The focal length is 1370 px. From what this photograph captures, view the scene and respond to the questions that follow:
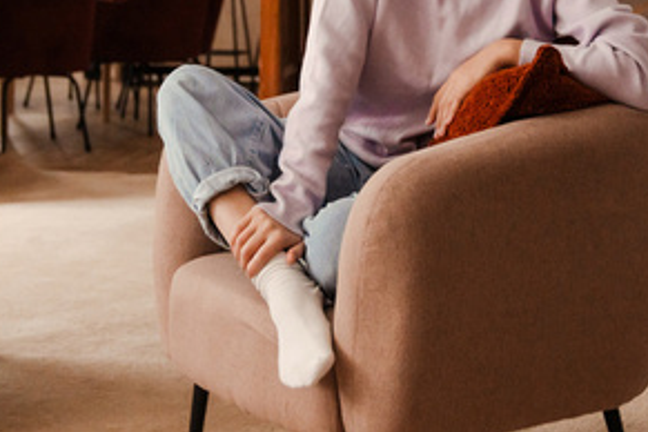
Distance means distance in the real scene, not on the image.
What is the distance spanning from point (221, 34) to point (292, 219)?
7152 mm

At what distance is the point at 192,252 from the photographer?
82.8 inches

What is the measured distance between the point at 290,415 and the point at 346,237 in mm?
272

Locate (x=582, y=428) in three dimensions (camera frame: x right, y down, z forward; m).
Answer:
(0.45, 0.37, 2.41)

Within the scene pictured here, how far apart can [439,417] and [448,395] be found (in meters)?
0.03

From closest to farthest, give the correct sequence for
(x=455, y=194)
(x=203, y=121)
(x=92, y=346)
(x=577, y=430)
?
(x=455, y=194), (x=203, y=121), (x=577, y=430), (x=92, y=346)

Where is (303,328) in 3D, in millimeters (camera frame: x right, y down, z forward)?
(-23, 136, 1685)

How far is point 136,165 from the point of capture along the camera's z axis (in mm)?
5783

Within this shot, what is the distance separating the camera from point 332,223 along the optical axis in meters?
1.78

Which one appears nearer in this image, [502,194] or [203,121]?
[502,194]

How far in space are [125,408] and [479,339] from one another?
42.6 inches

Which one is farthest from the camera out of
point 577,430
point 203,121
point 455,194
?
point 577,430

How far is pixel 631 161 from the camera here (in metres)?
1.74

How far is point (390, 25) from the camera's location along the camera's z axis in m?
1.99

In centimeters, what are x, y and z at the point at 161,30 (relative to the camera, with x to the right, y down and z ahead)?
(-81, -93, 687)

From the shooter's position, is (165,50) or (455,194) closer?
(455,194)

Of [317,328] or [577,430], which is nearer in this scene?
[317,328]

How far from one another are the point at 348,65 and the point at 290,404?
0.49 meters

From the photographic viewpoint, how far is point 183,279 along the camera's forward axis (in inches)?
79.0

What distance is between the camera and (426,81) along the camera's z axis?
2.00 m

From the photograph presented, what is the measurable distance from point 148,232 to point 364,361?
2.78 meters

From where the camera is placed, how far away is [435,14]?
200 cm

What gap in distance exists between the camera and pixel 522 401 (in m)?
1.74
